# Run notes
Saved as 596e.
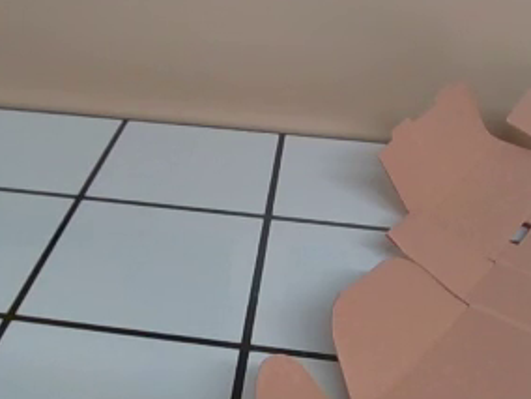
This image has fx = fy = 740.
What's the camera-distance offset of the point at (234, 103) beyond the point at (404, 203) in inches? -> About 4.9 inches
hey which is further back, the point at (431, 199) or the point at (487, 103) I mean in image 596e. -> The point at (487, 103)
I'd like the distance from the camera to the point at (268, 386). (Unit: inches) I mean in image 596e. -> About 9.5 inches
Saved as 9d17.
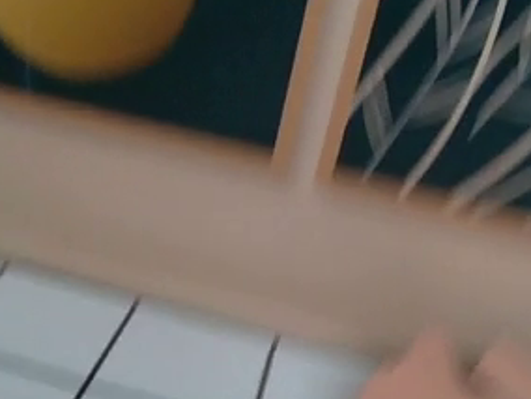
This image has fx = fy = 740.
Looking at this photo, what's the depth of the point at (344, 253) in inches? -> About 20.3 inches
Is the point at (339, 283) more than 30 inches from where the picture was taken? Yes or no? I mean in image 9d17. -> No
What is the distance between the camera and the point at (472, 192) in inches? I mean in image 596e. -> About 15.6 inches
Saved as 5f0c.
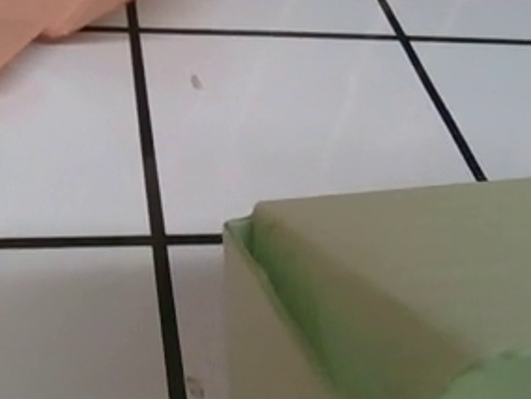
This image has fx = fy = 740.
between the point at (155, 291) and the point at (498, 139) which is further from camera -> The point at (498, 139)
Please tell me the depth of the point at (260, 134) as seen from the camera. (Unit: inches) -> About 9.0 inches
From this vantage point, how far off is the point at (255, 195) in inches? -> About 8.2 inches
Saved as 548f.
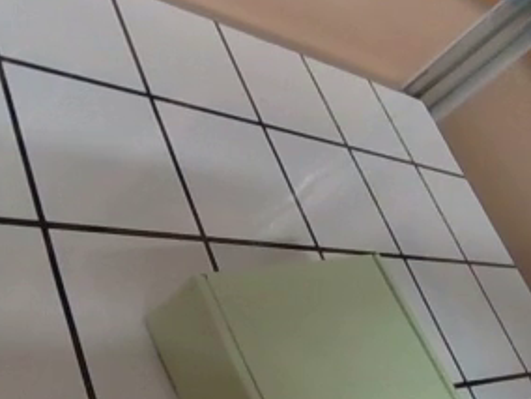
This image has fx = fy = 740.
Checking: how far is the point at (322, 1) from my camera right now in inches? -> About 25.4 inches
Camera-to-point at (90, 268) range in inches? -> About 12.9 inches
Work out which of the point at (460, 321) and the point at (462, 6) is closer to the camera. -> The point at (460, 321)
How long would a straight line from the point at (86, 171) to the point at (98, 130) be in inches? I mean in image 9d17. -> About 1.3 inches
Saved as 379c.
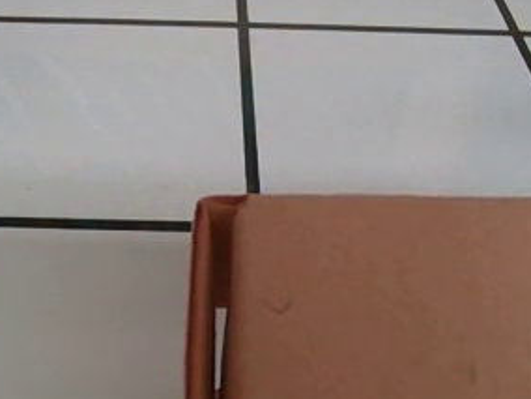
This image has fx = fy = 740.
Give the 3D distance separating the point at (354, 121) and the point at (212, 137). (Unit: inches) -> About 1.8 inches
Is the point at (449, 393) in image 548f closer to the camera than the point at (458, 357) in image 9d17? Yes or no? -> Yes
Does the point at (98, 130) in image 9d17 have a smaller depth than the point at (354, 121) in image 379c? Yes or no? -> No
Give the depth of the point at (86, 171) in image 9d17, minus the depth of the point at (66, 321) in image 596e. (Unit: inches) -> 8.9 inches
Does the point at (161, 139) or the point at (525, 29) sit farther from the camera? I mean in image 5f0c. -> The point at (525, 29)
